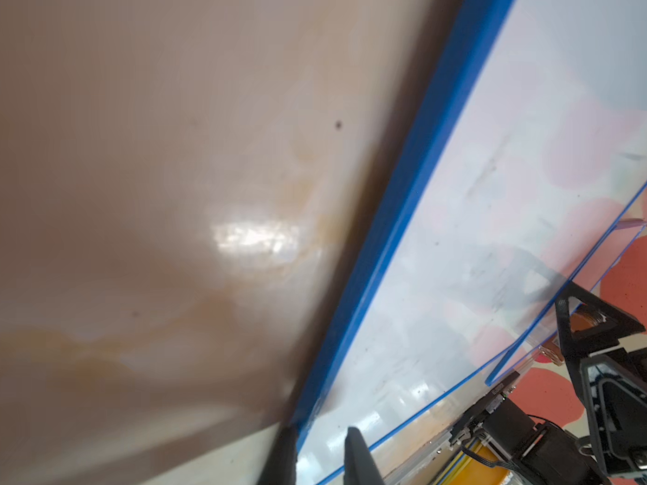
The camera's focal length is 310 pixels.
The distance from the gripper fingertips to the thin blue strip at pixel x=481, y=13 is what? 4.0 in
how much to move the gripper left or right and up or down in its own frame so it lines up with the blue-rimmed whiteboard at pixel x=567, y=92 2.3 in to the right, 3.5 in up
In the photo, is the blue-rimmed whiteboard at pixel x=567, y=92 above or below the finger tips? above
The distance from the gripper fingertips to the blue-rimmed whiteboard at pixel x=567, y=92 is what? 4.3 in
